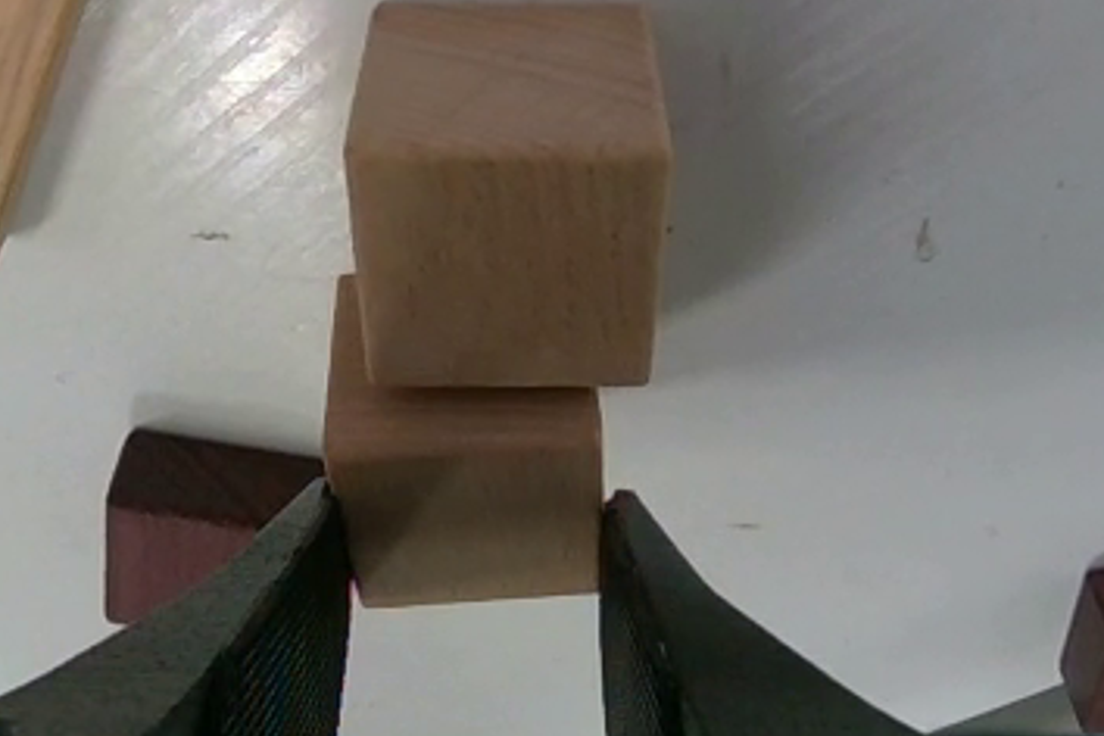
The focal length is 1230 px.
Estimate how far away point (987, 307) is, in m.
0.160
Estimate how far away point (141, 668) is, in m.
0.087
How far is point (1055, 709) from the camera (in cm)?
22.7
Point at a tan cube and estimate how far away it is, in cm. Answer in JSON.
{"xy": [509, 145], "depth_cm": 11.1}
